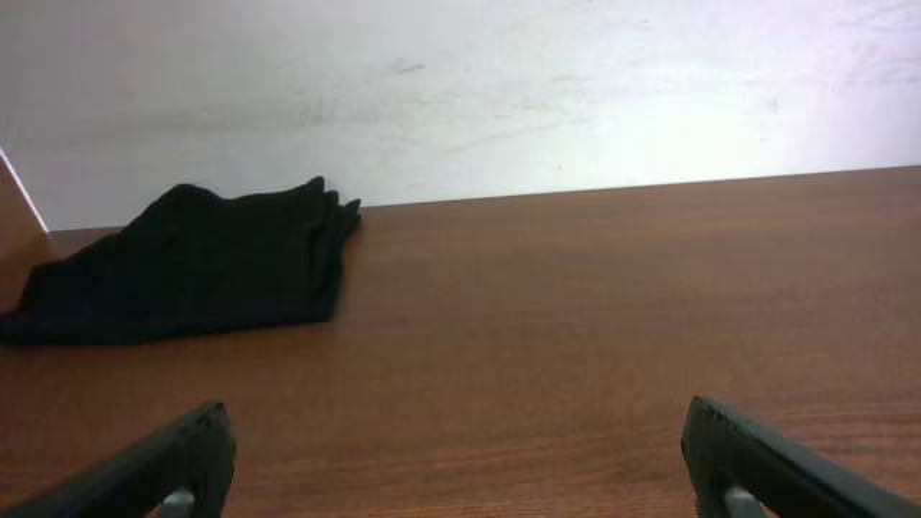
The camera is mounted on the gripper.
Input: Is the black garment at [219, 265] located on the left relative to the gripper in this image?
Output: Yes.
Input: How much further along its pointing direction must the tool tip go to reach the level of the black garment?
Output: 13.7 inches.
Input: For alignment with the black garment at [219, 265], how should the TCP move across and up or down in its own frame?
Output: Left 9.7 inches, down 5.5 inches.
